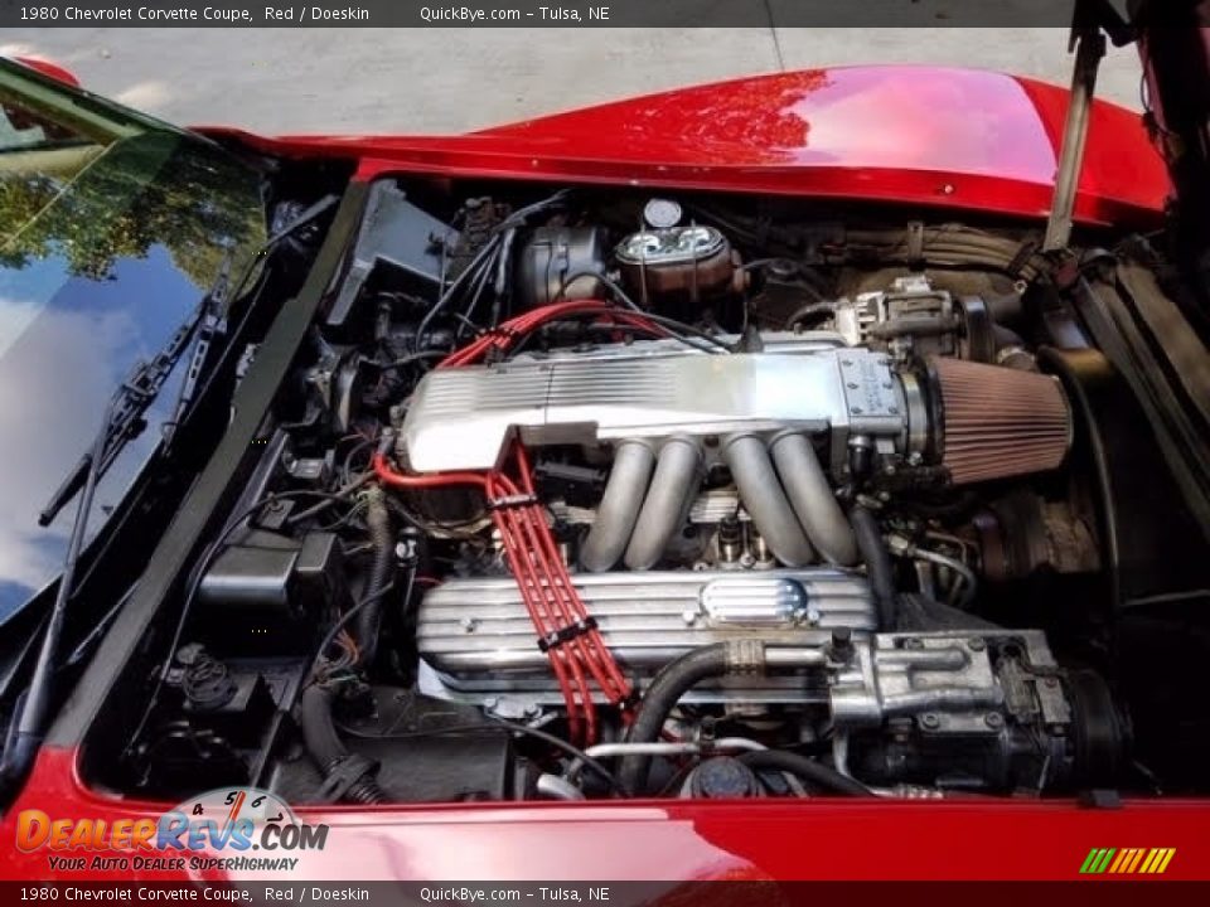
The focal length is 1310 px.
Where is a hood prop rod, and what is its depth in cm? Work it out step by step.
Position in the image: (1073, 134)
Opposite edges: (1055, 250), (1093, 25)
Size in pixels = √((1093 − 1055)² + (250 − 25)²) = 228 px
Physical size ≈ 27.9 cm
Depth = focal length × physical size ÷ size in pixels = 1310 × 27.9 ÷ 228 = 160.3 cm
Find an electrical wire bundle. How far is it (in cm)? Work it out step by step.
Position in the image: (536, 534)
Opposite edges: (506, 323), (574, 738)
Size in pixels = √((574 − 506)² + (738 − 323)²) = 421 px
Physical size ≈ 47.8 cm
Depth = focal length × physical size ÷ size in pixels = 1310 × 47.8 ÷ 421 = 148.7 cm
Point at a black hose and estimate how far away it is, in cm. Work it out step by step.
Position in the image: (376, 575)
Opposite edges: (367, 667), (381, 490)
Size in pixels = √((381 − 367)² + (667 − 490)²) = 178 px
Physical size ≈ 20.3 cm
Depth = focal length × physical size ÷ size in pixels = 1310 × 20.3 ÷ 178 = 149.4 cm
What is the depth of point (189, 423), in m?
1.520
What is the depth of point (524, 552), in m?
1.500
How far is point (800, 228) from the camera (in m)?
1.897
